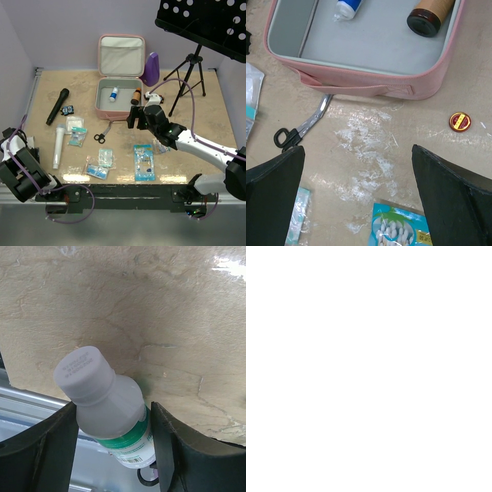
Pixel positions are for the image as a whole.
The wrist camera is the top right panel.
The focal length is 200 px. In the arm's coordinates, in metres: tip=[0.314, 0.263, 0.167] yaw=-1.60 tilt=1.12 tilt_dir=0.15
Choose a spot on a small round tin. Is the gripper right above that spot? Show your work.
Small round tin: pixel (460, 122)
Going straight down, the gripper lands at: (394, 159)
Gap right in the image ~ 0.088 m
Gap up in the image ~ 0.046 m
Image right, in the arm's axes = (cos(yaw), sin(yaw)) = (cos(-1.60), sin(-1.60)) = (-0.029, -1.000)
Image up, in the arm's axes = (-sin(yaw), cos(yaw)) = (1.000, -0.029)
Move = gap right * image right + gap up * image up = 0.088 * (-0.029, -1.000) + 0.046 * (1.000, -0.029) = (0.043, -0.089) m
Target = tip + move = (0.314, 0.263) + (0.043, -0.089) = (0.357, 0.174) m
Distance to move = sqrt(0.043**2 + (-0.089)**2) = 0.099 m
Lined up (within 0.02 m)? 0.099 >= 0.02, so no
